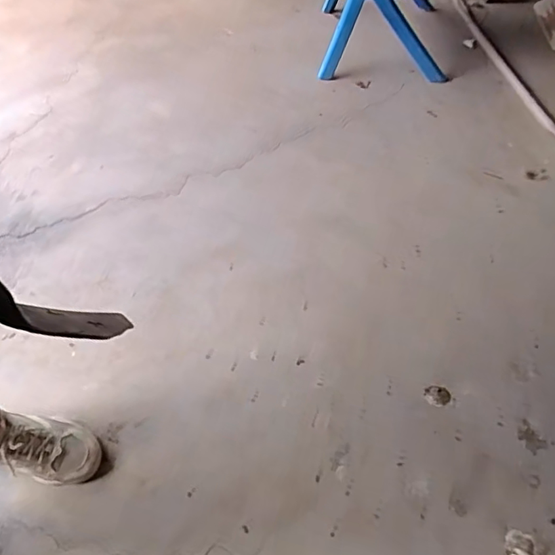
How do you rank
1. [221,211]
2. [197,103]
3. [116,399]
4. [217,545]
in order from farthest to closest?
1. [197,103]
2. [221,211]
3. [116,399]
4. [217,545]

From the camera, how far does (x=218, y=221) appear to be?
1.18 metres

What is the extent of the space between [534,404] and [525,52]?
1176 millimetres

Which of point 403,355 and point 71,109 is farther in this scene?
point 71,109

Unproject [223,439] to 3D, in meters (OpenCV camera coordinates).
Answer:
(-0.097, 0.285, 0.964)

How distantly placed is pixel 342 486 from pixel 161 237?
63.8cm

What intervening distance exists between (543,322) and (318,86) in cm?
86.3

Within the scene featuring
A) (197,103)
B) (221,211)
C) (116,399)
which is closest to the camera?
(116,399)

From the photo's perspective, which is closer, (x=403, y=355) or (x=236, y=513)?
(x=236, y=513)

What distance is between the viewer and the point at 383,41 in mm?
1394

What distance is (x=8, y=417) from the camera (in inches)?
35.47

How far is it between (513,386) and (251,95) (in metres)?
0.97

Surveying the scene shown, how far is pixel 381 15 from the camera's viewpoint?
1333mm

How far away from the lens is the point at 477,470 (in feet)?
3.03

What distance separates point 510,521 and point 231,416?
0.48 meters

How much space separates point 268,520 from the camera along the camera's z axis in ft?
2.94

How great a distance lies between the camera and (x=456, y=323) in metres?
1.07

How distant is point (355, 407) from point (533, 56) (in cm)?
129.0

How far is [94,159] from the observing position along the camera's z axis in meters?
1.37

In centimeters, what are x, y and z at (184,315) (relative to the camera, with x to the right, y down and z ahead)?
(-18.9, 7.4, 106.7)

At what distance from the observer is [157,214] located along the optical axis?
1.23 metres

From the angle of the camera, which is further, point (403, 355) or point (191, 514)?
point (403, 355)

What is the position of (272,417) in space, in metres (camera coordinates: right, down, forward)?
(-0.010, 0.250, 0.976)
